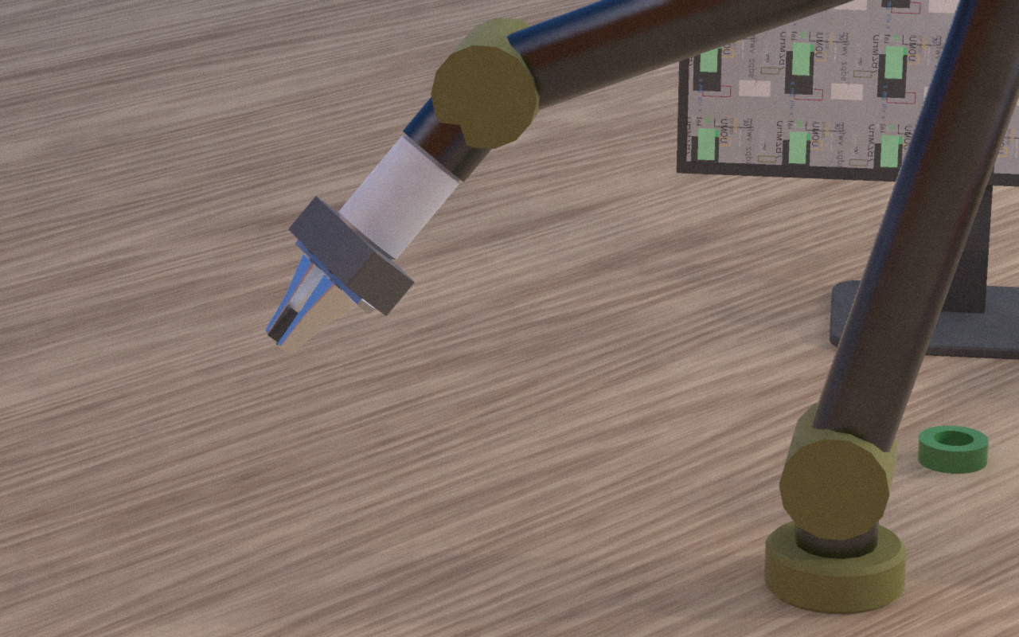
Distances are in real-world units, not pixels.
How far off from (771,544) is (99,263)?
3.032ft

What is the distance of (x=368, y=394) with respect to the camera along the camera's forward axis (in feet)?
8.033

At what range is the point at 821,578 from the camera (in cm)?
204.0

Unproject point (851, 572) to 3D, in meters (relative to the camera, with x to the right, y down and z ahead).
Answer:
(0.239, 0.177, 2.039)

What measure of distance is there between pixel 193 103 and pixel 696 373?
1000mm

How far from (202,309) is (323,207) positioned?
21.71 inches

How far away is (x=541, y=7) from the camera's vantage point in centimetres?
373.8

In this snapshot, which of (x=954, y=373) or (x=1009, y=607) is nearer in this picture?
(x=1009, y=607)

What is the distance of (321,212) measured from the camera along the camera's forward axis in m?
2.119

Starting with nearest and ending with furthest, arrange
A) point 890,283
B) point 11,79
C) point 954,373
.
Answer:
point 890,283 < point 954,373 < point 11,79

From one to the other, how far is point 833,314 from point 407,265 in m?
0.420

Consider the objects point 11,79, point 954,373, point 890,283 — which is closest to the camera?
point 890,283

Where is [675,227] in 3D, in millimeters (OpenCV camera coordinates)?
(164, -90, 2881)

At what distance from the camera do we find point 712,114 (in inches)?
101.36

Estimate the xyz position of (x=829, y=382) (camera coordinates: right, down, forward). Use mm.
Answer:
(223, 45, 2031)

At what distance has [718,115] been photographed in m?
2.574

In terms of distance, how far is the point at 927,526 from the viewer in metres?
2.195

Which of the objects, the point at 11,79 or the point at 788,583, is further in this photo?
the point at 11,79

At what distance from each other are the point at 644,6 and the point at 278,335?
1.191 ft

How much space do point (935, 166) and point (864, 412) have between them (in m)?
0.183

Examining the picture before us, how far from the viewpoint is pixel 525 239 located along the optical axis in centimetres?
284.3

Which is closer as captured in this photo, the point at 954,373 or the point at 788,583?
the point at 788,583

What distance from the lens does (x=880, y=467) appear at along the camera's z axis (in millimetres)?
2013
